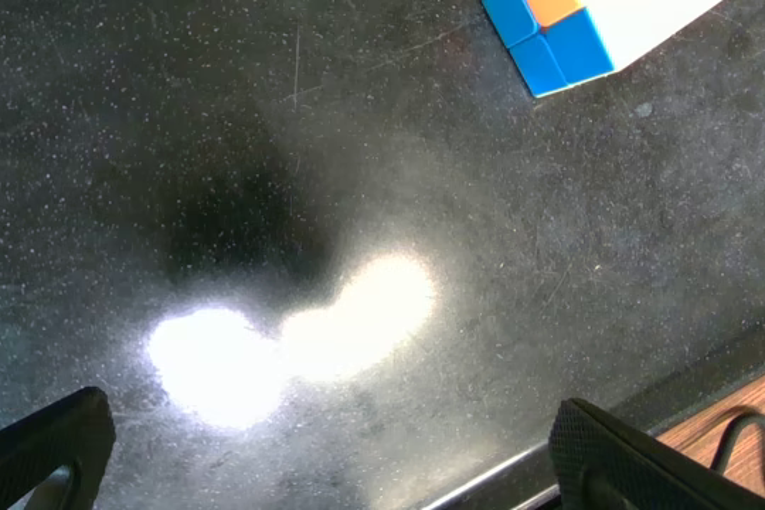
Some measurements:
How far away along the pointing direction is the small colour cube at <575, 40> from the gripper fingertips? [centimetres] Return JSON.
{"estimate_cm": 11.6}
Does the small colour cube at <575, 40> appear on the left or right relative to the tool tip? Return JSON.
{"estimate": "right"}
